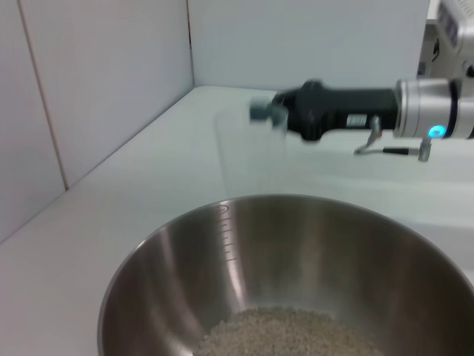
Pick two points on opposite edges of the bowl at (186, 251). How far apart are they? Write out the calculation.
Actual span ≈ 22.1 cm
Opposite edges: (115, 275), (464, 275)
Apparent span = 464 - 115 = 349 px
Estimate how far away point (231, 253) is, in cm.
36.7
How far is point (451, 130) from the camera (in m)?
0.398
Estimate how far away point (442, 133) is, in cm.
40.2
